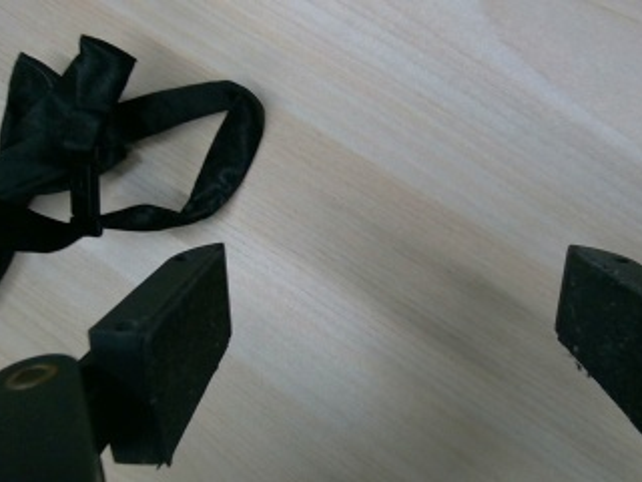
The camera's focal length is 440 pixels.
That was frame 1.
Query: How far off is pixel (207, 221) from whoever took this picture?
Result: Looks like 157 mm.
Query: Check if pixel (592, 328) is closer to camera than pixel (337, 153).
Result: yep
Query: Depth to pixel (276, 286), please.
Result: Depth: 151 mm.
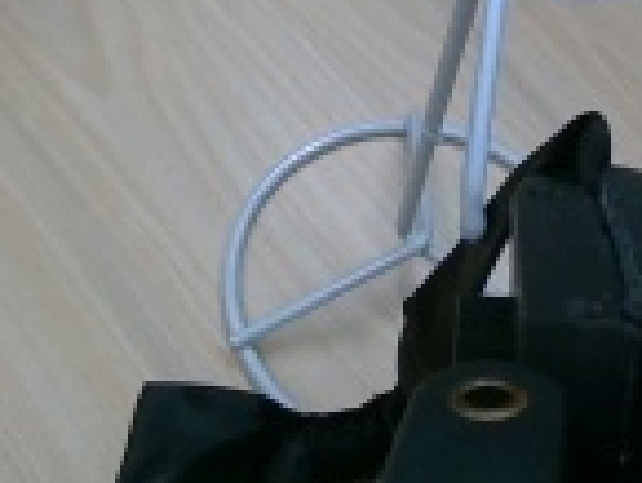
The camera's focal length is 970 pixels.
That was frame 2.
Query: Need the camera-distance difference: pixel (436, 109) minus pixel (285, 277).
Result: Estimated -82 mm.
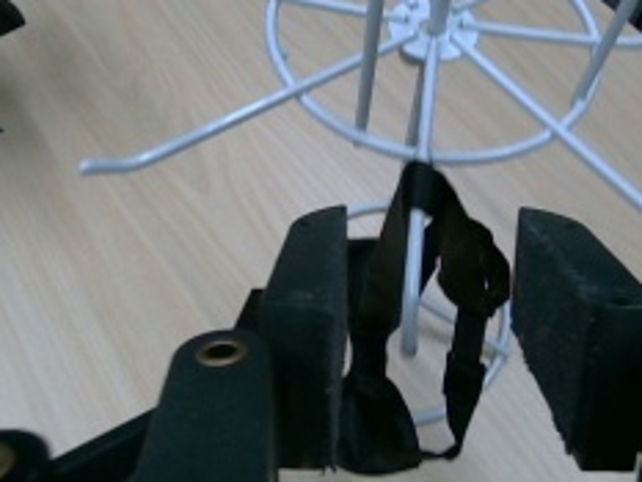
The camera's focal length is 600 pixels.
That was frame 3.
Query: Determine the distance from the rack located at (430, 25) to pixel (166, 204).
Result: 252 mm or so.
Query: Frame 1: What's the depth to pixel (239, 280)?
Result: Its depth is about 155 mm.
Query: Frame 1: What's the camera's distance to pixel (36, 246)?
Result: Its depth is about 135 mm.
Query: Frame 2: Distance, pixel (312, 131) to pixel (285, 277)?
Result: That's roughly 64 mm.
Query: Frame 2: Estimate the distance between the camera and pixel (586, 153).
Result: Roughly 123 mm.
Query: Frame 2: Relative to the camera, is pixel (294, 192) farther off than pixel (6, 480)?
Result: yep
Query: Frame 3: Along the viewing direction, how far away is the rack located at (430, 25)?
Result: Roughly 174 mm.
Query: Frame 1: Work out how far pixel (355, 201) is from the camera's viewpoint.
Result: Close to 144 mm.
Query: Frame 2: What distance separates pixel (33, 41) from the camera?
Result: Maybe 397 mm.
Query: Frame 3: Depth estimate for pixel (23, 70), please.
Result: Somewhere near 443 mm.
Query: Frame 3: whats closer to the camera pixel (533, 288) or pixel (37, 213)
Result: Pixel (533, 288), I think.
